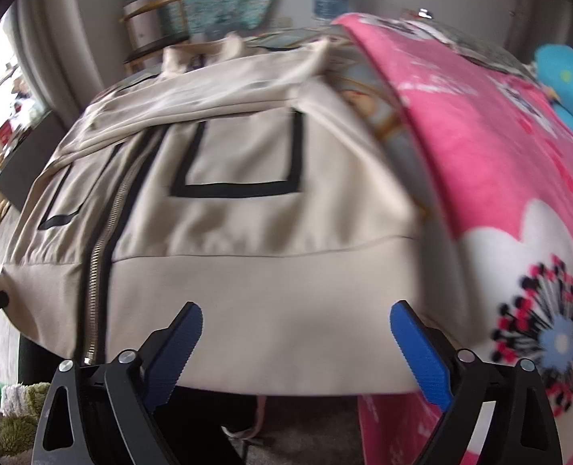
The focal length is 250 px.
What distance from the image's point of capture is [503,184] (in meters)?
0.16

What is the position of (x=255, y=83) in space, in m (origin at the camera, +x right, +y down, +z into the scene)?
(-0.040, -0.185, 0.266)

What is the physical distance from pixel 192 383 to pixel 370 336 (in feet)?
0.36

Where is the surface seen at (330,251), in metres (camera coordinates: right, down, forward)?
(0.027, 0.012, 0.153)

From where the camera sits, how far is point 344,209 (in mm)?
169

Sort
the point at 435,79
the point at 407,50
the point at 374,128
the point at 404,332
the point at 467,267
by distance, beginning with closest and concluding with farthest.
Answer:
the point at 404,332
the point at 467,267
the point at 374,128
the point at 435,79
the point at 407,50

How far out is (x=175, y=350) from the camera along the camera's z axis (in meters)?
0.08

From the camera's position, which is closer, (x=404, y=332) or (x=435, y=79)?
(x=404, y=332)

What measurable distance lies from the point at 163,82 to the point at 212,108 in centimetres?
18.8

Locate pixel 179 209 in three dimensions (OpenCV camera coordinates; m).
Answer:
(-0.085, -0.018, 0.182)

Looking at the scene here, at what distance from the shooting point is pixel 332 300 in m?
0.14

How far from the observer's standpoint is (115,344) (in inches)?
5.24

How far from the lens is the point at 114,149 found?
0.25m

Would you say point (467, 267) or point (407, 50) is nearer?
point (467, 267)

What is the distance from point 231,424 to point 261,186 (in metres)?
0.46

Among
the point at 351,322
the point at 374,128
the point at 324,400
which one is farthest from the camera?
the point at 324,400

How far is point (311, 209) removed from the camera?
0.570 ft

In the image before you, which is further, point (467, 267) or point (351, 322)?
point (467, 267)

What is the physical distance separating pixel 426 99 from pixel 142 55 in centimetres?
144.0

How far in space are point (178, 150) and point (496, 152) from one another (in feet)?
1.11

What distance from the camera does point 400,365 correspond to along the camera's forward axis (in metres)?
0.11

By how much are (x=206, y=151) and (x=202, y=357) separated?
0.608 feet

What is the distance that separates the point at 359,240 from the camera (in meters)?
0.15
